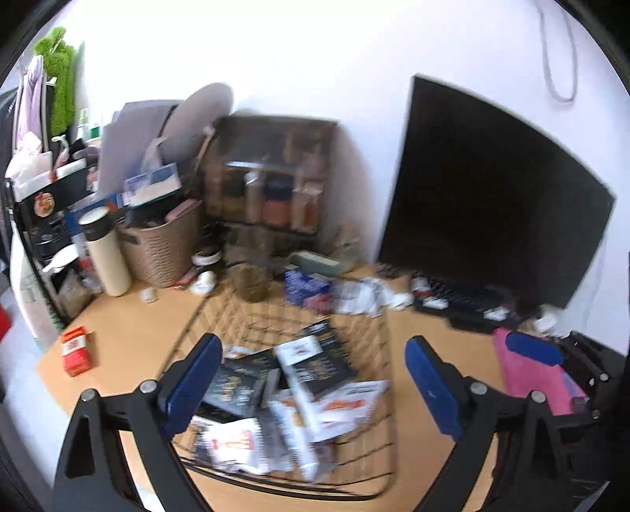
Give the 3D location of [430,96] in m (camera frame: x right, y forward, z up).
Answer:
(0.154, 0.229, 0.223)

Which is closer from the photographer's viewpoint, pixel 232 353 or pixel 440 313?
pixel 232 353

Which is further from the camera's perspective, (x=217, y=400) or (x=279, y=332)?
(x=279, y=332)

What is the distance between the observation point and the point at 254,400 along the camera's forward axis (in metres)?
0.19

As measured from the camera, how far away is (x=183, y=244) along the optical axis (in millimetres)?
385

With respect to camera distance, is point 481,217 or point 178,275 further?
point 178,275

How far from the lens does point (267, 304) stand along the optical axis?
0.40 meters

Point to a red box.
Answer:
(77, 351)

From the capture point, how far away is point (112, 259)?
316mm

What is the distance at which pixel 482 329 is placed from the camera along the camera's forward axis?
379 mm

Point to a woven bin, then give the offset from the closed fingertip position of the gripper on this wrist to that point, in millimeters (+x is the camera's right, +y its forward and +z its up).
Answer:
(162,244), offset (-245, 209, 72)

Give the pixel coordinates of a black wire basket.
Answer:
(378,355)

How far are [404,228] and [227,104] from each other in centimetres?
38.5

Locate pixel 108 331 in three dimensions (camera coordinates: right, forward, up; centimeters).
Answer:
(-33.7, 28.4, -10.6)

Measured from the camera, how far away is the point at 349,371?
230mm

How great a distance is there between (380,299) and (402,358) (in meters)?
0.13

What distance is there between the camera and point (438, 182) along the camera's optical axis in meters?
0.29

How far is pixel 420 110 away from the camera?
243mm

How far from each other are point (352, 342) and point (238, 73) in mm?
555

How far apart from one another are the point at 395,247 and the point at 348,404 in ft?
0.79
